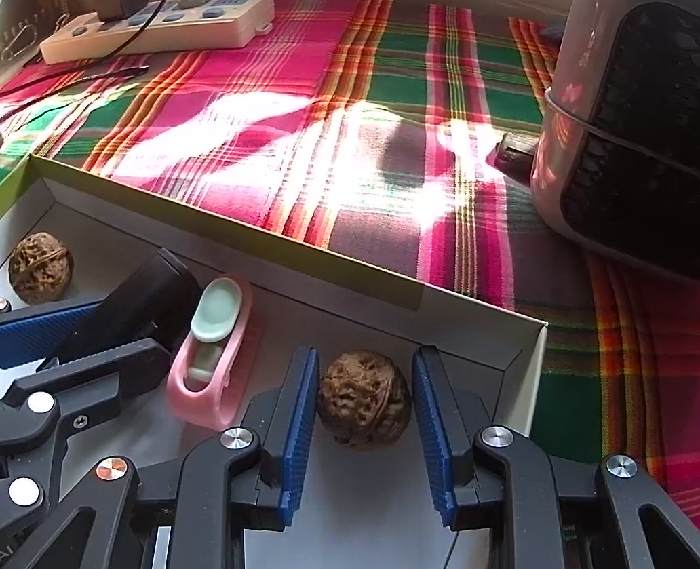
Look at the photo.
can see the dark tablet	no
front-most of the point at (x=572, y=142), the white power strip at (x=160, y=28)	point at (x=572, y=142)
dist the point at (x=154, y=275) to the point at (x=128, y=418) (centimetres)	5
